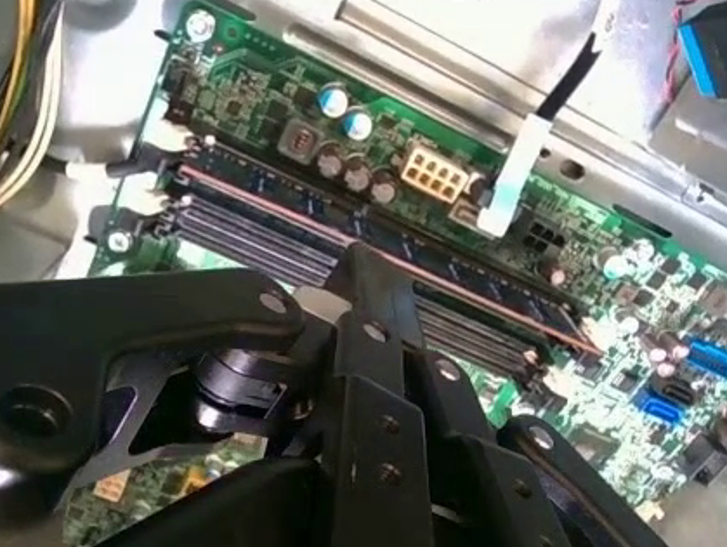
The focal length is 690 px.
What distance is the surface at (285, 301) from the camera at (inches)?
Approx. 4.6 in
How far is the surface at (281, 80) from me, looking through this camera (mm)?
Approx. 206 mm
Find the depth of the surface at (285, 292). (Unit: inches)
Approx. 4.7 in
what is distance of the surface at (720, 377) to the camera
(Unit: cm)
Approx. 25.4 cm
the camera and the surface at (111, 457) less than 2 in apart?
No
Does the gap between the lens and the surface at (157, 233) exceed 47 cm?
No
